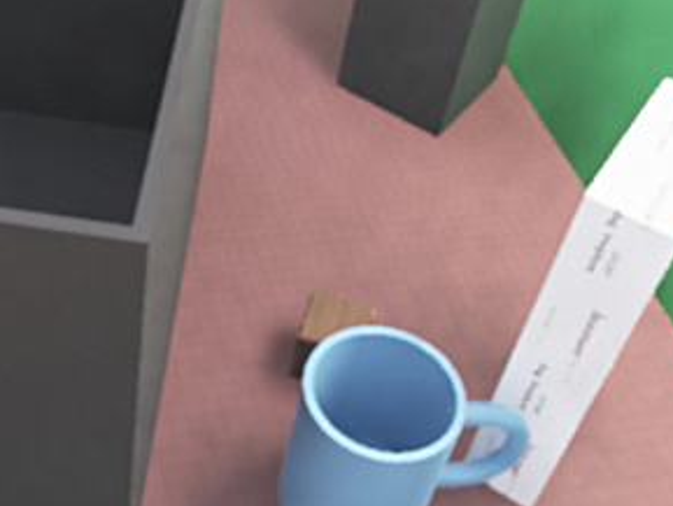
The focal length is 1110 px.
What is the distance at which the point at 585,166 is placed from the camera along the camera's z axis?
27.51 inches

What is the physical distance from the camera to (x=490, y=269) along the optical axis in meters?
0.619

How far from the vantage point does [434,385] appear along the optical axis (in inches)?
18.67

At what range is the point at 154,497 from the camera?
486mm

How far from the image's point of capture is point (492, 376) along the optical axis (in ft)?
1.862

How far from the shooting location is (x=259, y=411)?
52.7 centimetres
